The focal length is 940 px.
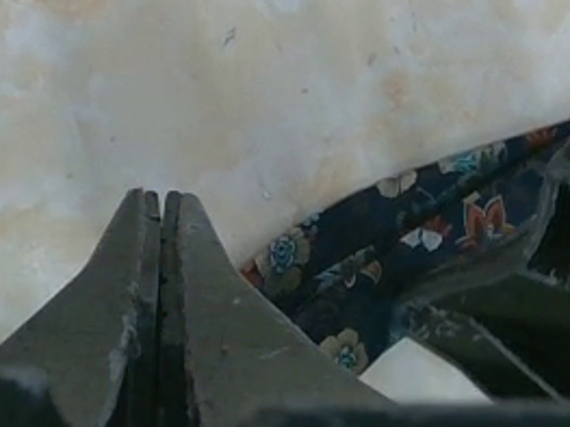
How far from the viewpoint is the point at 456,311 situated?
0.954 feet

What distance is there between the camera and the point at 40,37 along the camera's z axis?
0.875ft

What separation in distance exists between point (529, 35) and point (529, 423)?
0.380m

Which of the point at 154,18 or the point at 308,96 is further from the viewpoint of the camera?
the point at 308,96

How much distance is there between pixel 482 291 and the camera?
27.6 cm

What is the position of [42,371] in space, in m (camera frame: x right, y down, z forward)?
(-0.021, 0.014, 0.081)

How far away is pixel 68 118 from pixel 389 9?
0.140 m

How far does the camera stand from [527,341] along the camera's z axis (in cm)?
27.5

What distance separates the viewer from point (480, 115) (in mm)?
372

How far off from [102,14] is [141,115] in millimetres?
34

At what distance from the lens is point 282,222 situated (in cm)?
31.1

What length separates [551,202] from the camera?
22.2cm

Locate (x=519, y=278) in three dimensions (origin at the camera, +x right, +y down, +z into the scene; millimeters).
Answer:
(60, 16, 258)

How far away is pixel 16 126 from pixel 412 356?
0.147 meters

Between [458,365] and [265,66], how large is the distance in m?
0.112

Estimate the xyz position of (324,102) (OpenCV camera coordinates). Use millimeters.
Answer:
(13, -39, 327)

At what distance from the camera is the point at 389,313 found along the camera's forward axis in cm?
31.5

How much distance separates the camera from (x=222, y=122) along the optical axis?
0.301 meters

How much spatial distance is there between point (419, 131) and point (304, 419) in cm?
32.3
